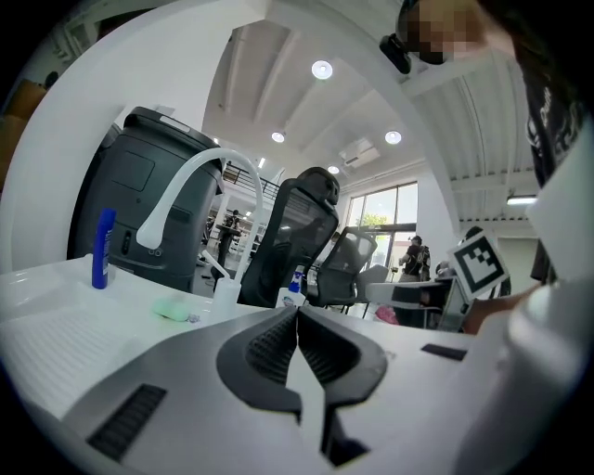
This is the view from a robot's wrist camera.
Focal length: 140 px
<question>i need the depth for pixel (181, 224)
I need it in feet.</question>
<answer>1.5 ft</answer>
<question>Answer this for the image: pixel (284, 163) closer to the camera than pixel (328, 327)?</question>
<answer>no</answer>
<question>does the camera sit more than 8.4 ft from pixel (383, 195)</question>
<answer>yes</answer>
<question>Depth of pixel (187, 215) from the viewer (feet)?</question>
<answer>1.6 ft</answer>
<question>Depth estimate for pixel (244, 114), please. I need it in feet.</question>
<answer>13.2 ft</answer>
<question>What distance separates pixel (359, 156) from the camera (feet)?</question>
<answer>15.8 ft</answer>
